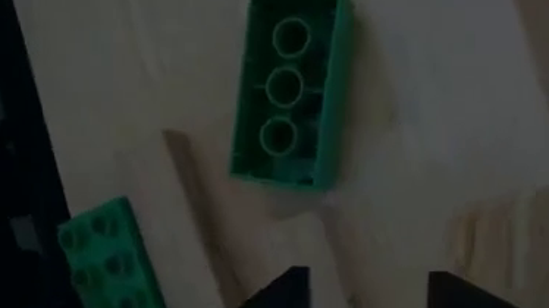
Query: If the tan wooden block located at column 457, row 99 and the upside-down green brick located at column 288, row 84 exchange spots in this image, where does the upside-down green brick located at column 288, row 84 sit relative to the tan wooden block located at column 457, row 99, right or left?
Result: right
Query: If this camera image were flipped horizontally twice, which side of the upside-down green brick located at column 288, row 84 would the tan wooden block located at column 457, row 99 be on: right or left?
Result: right
